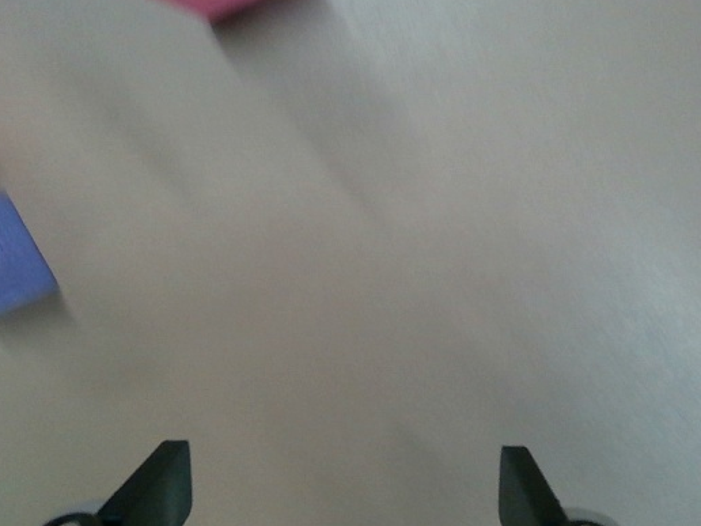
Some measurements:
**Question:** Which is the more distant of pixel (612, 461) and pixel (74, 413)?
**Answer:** pixel (74, 413)

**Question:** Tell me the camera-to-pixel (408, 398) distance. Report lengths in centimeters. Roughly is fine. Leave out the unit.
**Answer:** 30

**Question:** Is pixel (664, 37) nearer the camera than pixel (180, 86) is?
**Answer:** Yep.

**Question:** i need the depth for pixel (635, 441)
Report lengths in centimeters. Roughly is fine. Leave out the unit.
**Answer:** 28

